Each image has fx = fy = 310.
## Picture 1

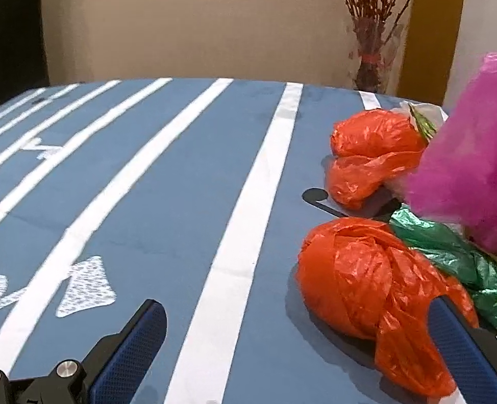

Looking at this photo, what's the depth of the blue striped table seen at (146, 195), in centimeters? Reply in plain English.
The blue striped table seen at (146, 195) sits about 26.5 centimetres away.
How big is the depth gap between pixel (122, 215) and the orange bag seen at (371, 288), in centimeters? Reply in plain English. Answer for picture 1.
I'd say 11.1 centimetres.
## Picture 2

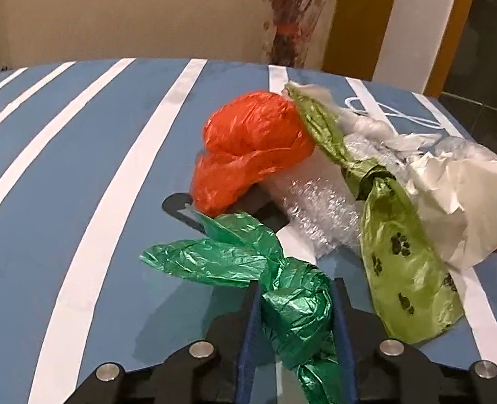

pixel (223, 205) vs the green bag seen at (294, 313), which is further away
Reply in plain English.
It would be pixel (223, 205).
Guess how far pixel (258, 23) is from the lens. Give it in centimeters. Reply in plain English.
Roughly 80.5 centimetres from the viewpoint.
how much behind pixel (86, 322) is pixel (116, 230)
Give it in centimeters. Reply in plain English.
by 5.3 centimetres
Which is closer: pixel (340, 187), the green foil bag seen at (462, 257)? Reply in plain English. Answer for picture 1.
That's the green foil bag seen at (462, 257).
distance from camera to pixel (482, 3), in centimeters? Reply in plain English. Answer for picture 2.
The depth is 83.6 centimetres.
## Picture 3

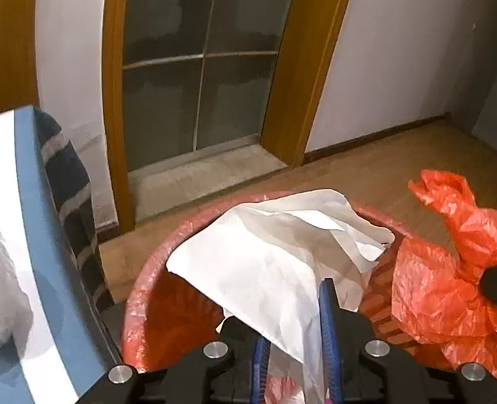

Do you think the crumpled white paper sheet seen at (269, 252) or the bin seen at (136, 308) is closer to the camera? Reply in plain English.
The crumpled white paper sheet is nearer the lens.
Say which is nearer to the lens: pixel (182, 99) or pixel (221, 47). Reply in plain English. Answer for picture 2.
The closer one is pixel (182, 99).
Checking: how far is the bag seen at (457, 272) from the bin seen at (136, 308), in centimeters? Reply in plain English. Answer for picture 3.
Somewhere around 19.4 centimetres.
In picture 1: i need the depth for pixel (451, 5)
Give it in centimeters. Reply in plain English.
Estimated at 64.3 centimetres.
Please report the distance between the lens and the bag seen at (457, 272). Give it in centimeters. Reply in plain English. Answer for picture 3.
I'd estimate 13.9 centimetres.
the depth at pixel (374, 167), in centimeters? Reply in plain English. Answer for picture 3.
Estimated at 189.3 centimetres.
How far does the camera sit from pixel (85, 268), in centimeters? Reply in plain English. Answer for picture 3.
Close to 62.8 centimetres.
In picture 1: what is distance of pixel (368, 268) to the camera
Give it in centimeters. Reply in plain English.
Maybe 13.9 centimetres.
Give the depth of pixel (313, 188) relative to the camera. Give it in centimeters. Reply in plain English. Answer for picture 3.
Looks like 160.6 centimetres.
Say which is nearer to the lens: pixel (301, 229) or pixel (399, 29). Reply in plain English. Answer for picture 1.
That would be pixel (301, 229).
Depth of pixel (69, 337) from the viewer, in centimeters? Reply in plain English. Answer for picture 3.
Close to 15.2 centimetres.
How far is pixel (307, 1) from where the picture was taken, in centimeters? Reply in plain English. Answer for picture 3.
Close to 125.5 centimetres.
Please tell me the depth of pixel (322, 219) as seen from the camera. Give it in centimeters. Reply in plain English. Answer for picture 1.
23.7 centimetres or so.
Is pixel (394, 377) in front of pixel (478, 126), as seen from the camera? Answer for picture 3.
Yep.
